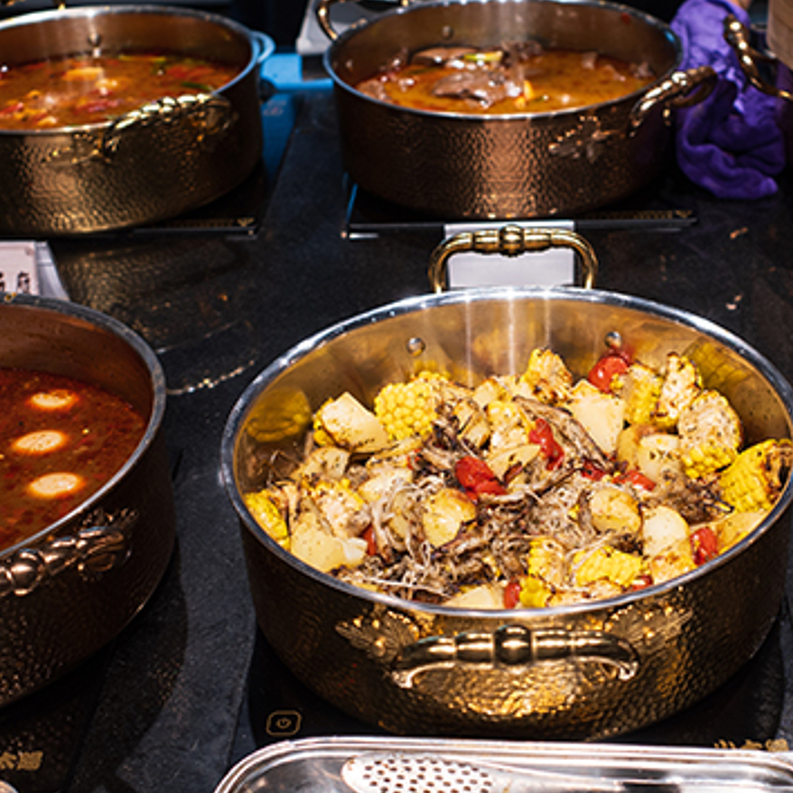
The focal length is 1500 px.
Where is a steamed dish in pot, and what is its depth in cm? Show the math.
Location: (525, 484)
Opposite edges: (247, 502), (789, 462)
Span in pixels = sqrt((789 - 247)^2 + (502 - 462)^2) = 543 px
True span ≈ 32.5 cm
Depth = focal length * true span / span in pixels = 1500 * 32.5 / 543 = 89.8 cm
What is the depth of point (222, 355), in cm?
115.2
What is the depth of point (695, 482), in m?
0.90
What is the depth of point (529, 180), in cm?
123.1
